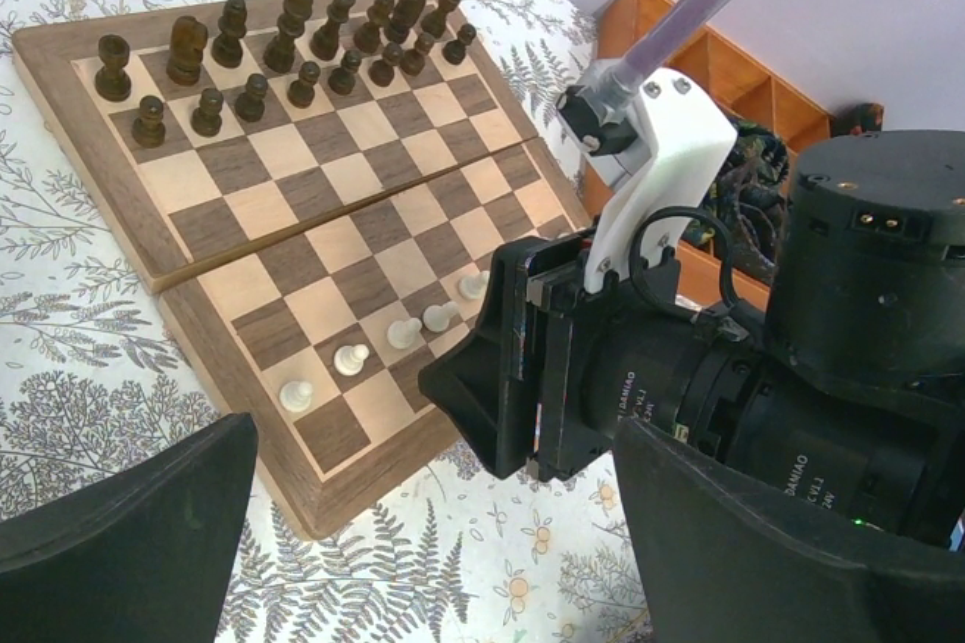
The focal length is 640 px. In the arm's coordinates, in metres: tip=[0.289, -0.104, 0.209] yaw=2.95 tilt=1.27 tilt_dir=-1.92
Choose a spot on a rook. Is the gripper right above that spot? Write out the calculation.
Rook: at (112, 84)
Spot straight below the gripper: (257, 514)
Offset right in the picture ≈ -0.101 m
Offset up in the picture ≈ 0.200 m
Picture right, in the arm's axes = (cos(yaw), sin(yaw)) = (cos(2.95), sin(2.95)) = (-0.982, 0.190)
Picture up, in the arm's axes = (-sin(yaw), cos(yaw)) = (-0.190, -0.982)
Move = offset right × picture right + offset up × picture up = -0.101 × (-0.982, 0.190) + 0.200 × (-0.190, -0.982) = (0.061, -0.216) m
Goal = tip + move = (0.289, -0.104) + (0.061, -0.216) = (0.350, -0.320) m
Length of the move = √(0.061² + (-0.216)²) = 0.224 m
Lined up (within 0.02 m)? 0.224 ≥ 0.02, so no
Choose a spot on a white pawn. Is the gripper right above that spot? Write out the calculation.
White pawn: at (350, 353)
Spot straight below the gripper: (257, 514)
Offset right in the picture ≈ 0.032 m
Offset up in the picture ≈ 0.081 m
Picture right, in the arm's axes = (cos(yaw), sin(yaw)) = (cos(2.95), sin(2.95)) = (-0.982, 0.190)
Picture up, in the arm's axes = (-sin(yaw), cos(yaw)) = (-0.190, -0.982)
Move = offset right × picture right + offset up × picture up = 0.032 × (-0.982, 0.190) + 0.081 × (-0.190, -0.982) = (-0.047, -0.073) m
Goal = tip + move = (0.289, -0.104) + (-0.047, -0.073) = (0.242, -0.177) m
Length of the move = √((-0.047)² + (-0.073)²) = 0.087 m
Lined up (within 0.02 m)? 0.087 ≥ 0.02, so no
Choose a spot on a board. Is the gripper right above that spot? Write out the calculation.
Board: at (199, 197)
Spot straight below the gripper: (257, 514)
Offset right in the picture ≈ -0.052 m
Offset up in the picture ≈ 0.154 m
Picture right, in the arm's axes = (cos(yaw), sin(yaw)) = (cos(2.95), sin(2.95)) = (-0.982, 0.190)
Picture up, in the arm's axes = (-sin(yaw), cos(yaw)) = (-0.190, -0.982)
Move = offset right × picture right + offset up × picture up = -0.052 × (-0.982, 0.190) + 0.154 × (-0.190, -0.982) = (0.022, -0.161) m
Goal = tip + move = (0.289, -0.104) + (0.022, -0.161) = (0.311, -0.265) m
Length of the move = √(0.022² + (-0.161)²) = 0.162 m
Lined up (within 0.02 m)? 0.162 ≥ 0.02, so no
